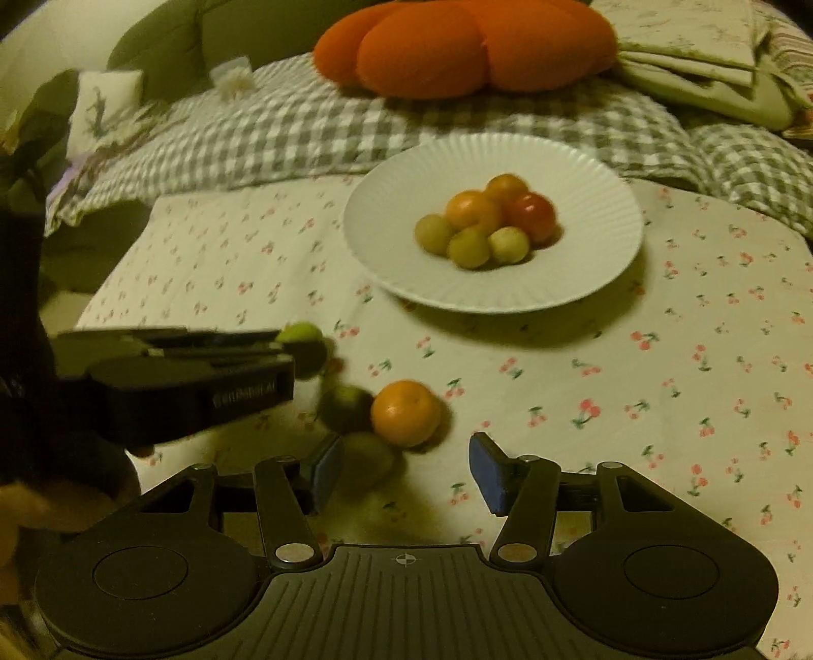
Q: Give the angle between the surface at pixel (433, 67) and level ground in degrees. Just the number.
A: 83
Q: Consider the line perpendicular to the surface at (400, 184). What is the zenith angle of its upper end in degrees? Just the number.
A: 27
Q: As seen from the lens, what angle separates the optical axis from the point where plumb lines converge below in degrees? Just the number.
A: 38
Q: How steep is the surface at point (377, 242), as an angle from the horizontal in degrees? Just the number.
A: 31
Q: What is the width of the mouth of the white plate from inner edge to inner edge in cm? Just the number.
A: 19.8
